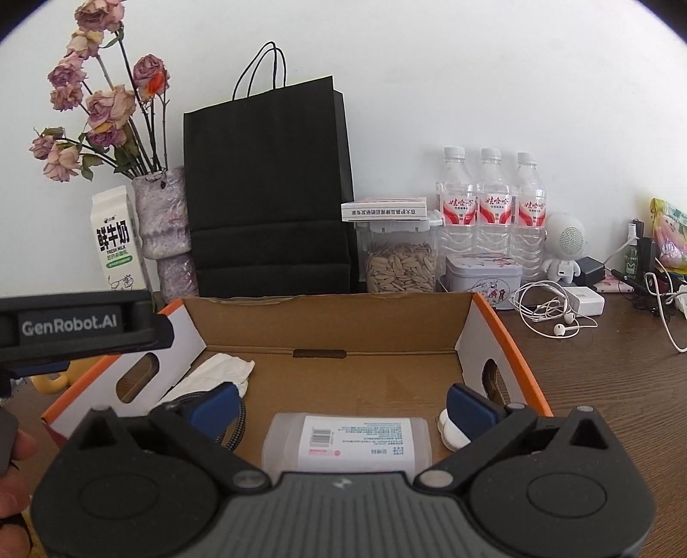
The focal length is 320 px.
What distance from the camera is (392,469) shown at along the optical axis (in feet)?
0.439

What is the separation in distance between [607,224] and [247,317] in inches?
25.58

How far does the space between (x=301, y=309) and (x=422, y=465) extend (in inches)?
8.68

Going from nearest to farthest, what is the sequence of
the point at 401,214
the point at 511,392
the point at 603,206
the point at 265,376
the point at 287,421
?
the point at 287,421
the point at 511,392
the point at 265,376
the point at 401,214
the point at 603,206

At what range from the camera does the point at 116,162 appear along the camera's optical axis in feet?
1.347

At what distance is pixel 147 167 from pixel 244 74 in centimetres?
23.8

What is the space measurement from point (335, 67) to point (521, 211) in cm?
38.6

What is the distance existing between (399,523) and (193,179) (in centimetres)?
51.3

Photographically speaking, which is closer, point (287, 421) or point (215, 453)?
point (215, 453)

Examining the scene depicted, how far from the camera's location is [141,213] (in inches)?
17.40

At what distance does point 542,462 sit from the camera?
54 millimetres

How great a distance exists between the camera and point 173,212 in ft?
1.479

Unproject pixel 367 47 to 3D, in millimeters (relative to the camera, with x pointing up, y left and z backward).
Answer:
(437, -39, -396)

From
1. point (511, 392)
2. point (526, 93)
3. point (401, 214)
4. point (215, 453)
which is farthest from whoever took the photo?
point (526, 93)

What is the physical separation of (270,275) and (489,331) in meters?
0.329

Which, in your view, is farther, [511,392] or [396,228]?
[396,228]

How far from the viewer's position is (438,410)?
25.3 cm

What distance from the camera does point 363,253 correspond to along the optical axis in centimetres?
45.8

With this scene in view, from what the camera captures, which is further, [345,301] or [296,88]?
[296,88]

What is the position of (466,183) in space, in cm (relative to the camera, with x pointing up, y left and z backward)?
(19.5, -19.0, -44.2)

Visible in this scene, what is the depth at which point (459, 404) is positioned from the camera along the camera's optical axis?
0.112 metres

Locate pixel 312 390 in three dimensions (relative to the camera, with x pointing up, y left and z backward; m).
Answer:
(-0.075, 0.029, -0.292)

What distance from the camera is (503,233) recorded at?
452 mm
